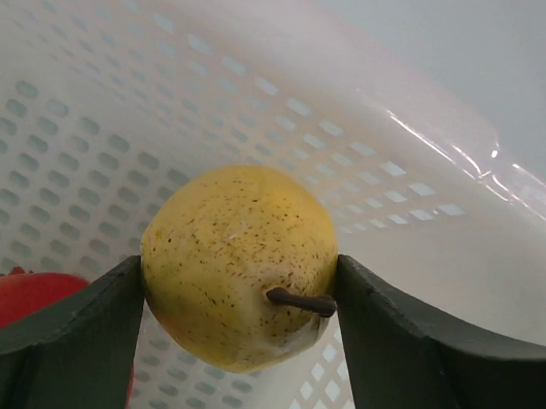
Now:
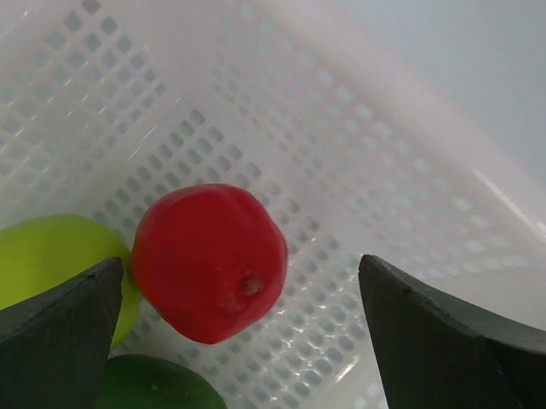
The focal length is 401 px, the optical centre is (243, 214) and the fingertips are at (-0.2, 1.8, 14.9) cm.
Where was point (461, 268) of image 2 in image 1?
[386, 220]
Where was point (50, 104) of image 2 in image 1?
out of view
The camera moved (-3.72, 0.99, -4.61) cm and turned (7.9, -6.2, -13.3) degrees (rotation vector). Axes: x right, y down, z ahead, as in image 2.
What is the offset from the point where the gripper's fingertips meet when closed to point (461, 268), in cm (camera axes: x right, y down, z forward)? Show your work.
Same point in image 1: (386, 220)
Lens distortion: small
With the camera's turn undone = (386, 220) rotated by (-7.9, 6.2, 13.3) degrees = (428, 317)
Disparity in y = 317 - 268 = 49 px
Pixels from centre = 317 - 214 = 103 px
Depth = (focal length * move down - pixels from centre * move ahead) / disparity = (401 * 0.99 - 103 * (-4.61)) / 49 = (396.99 - (-474.83)) / 49 = 871.82 / 49 = 17.8 cm
Right of the camera = (x - centre x) * depth / focal length = (461 - 243) * 17.8 / 401 = 9.7 cm
Down from the camera = (y - centre y) * depth / focal length = (268 - 214) * 17.8 / 401 = 2.4 cm
Offset = (right, down, depth) - fingertips = (9.7, 2.4, 17.8) - (-0.2, 1.8, 14.9) = (9.9, 0.6, 2.9) cm
If I closed now, would that point be between the fingertips? no
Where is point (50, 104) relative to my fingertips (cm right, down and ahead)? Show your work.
Same point in image 1: out of view, so can't triangulate
Depth: about 18.3 cm
Right of the camera = (x - centre x) * depth / focal length = (50 - 243) * 18.3 / 401 = -8.8 cm
Down from the camera = (y - centre y) * depth / focal length = (104 - 214) * 18.3 / 401 = -5.0 cm
Offset = (right, down, depth) - fingertips = (-8.8, -5.0, 18.3) - (-0.2, 1.8, 14.9) = (-8.6, -6.8, 3.4) cm
If I closed now, would that point be between the fingertips? no
